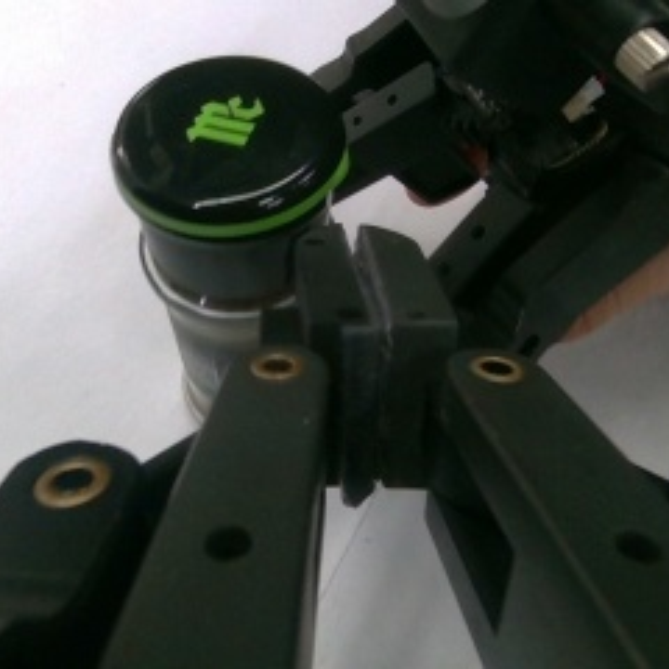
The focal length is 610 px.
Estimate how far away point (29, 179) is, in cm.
23.7
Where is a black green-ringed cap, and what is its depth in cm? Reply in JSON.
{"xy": [227, 143], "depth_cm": 10.4}
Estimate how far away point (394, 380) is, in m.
0.088
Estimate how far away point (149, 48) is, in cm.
27.8
